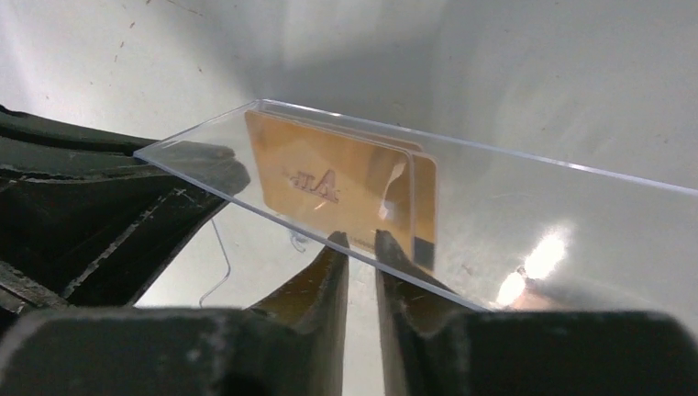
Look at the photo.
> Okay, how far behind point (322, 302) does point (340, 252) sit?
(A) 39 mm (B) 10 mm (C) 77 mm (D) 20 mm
A
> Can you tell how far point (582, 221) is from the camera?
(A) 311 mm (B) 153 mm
B
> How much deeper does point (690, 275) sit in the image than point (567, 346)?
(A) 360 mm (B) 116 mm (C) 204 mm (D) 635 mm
B
